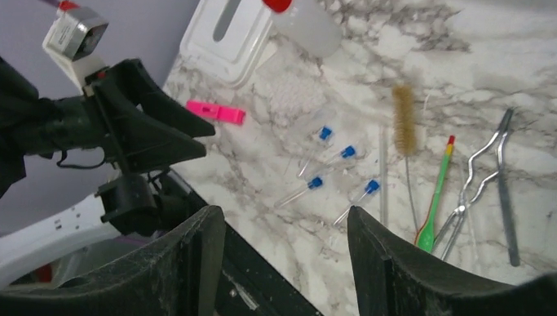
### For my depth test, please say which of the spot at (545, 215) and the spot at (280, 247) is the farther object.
The spot at (280, 247)

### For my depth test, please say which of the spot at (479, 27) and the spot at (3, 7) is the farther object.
The spot at (3, 7)

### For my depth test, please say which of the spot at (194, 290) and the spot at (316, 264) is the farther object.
The spot at (316, 264)

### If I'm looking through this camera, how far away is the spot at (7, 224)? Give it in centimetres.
75.1 centimetres

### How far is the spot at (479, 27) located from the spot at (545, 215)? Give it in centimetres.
22.3 centimetres

